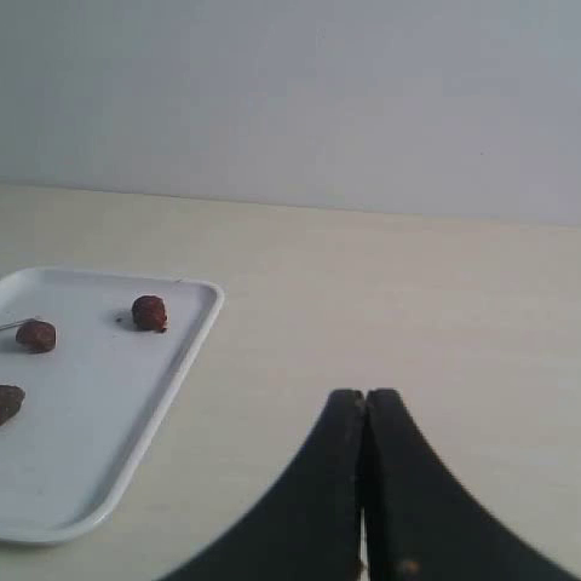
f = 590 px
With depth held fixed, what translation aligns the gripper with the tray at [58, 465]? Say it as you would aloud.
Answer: Left one hundred seventy-nine millimetres, down one hundred sixty-one millimetres
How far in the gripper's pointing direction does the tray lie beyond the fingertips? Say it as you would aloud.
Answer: One hundred ninety-four millimetres
